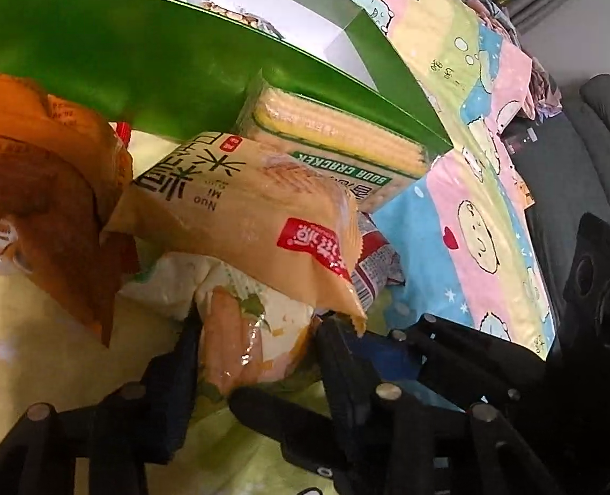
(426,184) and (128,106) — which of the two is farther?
(426,184)

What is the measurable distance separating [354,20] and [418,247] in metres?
0.233

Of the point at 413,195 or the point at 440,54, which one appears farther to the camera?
the point at 440,54

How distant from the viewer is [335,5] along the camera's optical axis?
0.259 meters

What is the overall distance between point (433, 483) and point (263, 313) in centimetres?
6.9

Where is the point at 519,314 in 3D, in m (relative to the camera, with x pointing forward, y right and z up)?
(0.364, 0.289, -0.087)

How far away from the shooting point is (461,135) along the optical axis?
0.533 metres

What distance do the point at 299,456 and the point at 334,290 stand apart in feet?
0.163

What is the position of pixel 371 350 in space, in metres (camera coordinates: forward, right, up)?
(0.129, 0.028, -0.042)

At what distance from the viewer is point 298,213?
0.097m

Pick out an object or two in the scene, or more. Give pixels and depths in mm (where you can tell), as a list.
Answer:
- red label (312, 242): 94 mm
- open green box (114, 58): 96 mm
- soda cracker pack (350, 138): 144 mm
- orange packet (13, 160)

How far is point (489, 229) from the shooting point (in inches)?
15.75

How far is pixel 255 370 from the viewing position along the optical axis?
3.87 inches

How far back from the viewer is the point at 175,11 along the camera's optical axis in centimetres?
8.6

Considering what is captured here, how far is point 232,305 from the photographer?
0.319ft

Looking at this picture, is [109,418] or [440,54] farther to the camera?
[440,54]

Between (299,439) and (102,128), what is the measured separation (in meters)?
0.110

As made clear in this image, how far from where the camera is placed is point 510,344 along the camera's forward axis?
0.141 meters
